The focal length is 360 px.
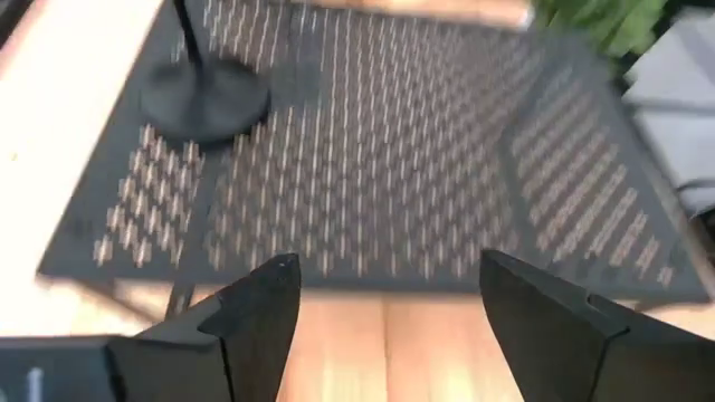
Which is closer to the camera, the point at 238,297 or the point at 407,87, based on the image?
the point at 238,297

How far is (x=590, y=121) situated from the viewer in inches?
9.25

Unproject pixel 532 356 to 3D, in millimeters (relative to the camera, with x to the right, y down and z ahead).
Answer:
(38, 34, 80)

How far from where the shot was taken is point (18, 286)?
0.849 feet

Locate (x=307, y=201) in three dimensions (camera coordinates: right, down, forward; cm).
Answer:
(-2.6, -0.1, 18.0)

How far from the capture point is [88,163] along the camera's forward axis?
0.564 feet

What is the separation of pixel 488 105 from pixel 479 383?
20.4cm

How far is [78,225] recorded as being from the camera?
0.16m

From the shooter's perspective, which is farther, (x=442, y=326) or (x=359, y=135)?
(x=442, y=326)

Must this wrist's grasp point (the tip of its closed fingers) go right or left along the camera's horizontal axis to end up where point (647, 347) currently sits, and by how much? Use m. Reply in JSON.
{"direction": "right", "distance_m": 0.032}

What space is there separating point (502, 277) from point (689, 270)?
0.17m

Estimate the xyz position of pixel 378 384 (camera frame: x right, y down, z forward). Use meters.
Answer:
(0.013, 0.132, 0.263)

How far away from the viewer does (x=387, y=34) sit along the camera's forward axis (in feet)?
0.81

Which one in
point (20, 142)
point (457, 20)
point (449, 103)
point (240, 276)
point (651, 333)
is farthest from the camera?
point (20, 142)

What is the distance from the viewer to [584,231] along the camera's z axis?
0.19 metres

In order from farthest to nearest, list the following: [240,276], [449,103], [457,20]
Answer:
[457,20], [449,103], [240,276]

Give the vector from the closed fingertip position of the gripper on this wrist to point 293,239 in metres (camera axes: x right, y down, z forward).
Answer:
(-0.042, -0.003, 0.060)

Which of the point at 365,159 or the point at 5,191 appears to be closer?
the point at 365,159

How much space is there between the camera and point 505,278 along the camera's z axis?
9.0 centimetres

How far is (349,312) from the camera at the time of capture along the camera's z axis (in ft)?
0.94

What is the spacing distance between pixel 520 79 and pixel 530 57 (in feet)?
0.09

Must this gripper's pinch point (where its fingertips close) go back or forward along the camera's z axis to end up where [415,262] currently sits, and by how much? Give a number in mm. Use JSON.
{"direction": "forward", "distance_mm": 62}

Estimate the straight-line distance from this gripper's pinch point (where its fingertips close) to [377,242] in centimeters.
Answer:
6.5

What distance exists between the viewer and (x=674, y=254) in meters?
0.19

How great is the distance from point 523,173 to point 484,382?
167 millimetres

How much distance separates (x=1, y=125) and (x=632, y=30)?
2.013ft

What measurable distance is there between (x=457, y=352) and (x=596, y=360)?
0.24m
